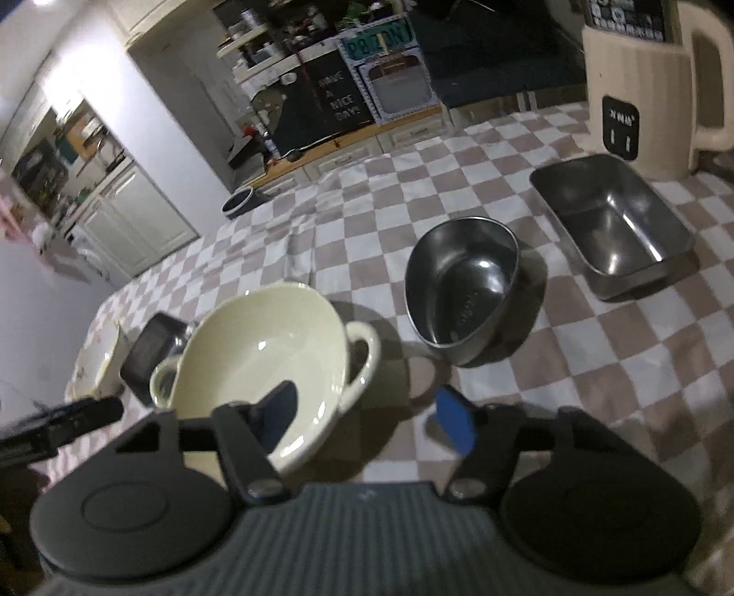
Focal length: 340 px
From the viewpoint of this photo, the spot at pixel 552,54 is 1.29 m away.
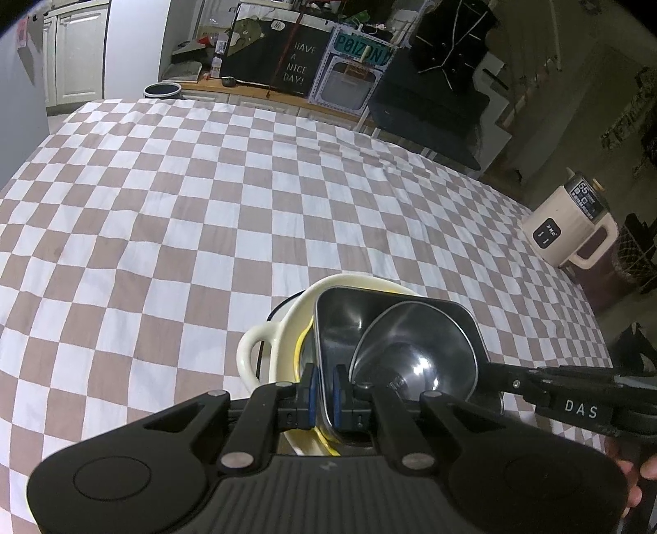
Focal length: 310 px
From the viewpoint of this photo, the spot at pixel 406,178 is 0.51 m away.
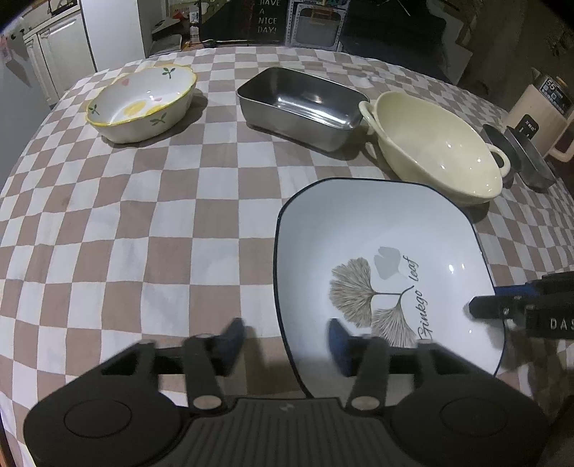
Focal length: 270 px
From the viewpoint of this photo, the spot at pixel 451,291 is 0.20 m away.
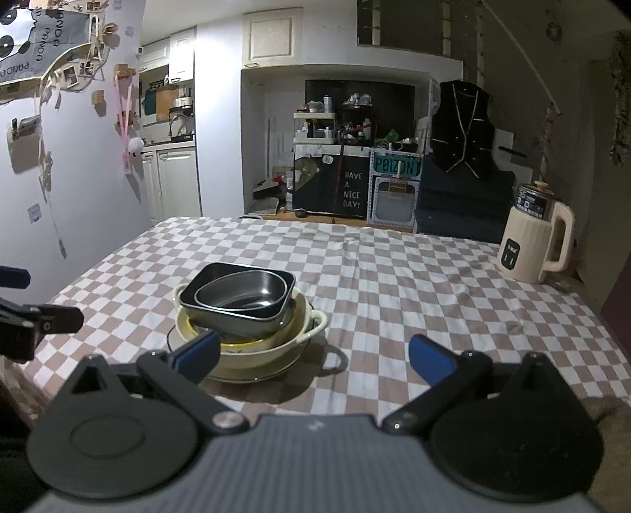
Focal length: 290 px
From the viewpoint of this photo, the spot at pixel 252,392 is 0.33 m away.
